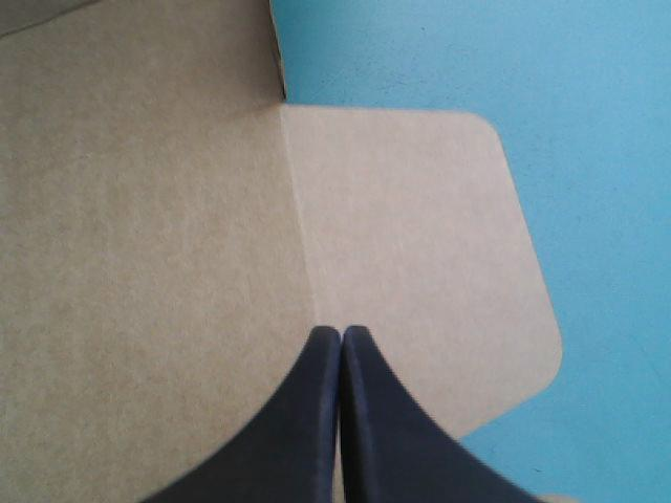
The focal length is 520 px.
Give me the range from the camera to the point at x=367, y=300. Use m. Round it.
0.33
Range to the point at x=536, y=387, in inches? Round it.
12
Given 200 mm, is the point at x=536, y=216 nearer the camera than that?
no
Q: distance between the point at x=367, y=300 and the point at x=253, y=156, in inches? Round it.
5
